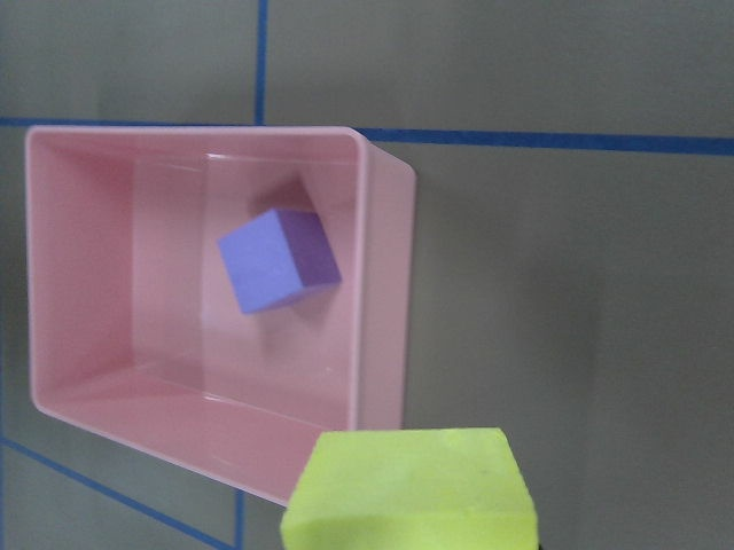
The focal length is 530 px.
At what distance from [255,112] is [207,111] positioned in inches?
2.14

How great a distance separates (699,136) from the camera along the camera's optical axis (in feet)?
1.032

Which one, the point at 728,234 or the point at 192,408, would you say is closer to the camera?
the point at 728,234

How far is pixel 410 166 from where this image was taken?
1.263ft

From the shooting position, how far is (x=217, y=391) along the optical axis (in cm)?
50.2

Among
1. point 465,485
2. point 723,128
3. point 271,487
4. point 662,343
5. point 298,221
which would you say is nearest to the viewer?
point 465,485

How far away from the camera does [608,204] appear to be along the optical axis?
0.340 m

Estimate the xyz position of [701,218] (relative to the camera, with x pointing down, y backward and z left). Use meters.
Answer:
(-0.033, -0.318, -0.201)

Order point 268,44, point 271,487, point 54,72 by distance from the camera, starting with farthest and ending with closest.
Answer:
1. point 54,72
2. point 268,44
3. point 271,487

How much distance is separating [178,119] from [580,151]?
358mm

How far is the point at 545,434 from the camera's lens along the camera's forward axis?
37.0cm

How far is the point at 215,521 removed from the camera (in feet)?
1.703

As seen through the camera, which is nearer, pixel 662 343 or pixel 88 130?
pixel 662 343

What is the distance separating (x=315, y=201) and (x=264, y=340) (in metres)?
0.135

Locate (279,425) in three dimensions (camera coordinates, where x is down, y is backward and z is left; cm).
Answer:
(13.1, -45.2, 7.5)

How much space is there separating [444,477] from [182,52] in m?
0.491

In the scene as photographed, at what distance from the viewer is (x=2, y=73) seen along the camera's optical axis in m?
0.614

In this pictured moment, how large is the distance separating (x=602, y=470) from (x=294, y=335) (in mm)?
255

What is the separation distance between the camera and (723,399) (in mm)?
321

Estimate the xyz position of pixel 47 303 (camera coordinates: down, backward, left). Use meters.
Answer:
(0.027, -0.471, 0.285)

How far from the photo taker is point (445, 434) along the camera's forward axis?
0.123 meters

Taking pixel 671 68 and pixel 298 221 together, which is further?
pixel 298 221

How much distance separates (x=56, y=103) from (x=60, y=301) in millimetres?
240
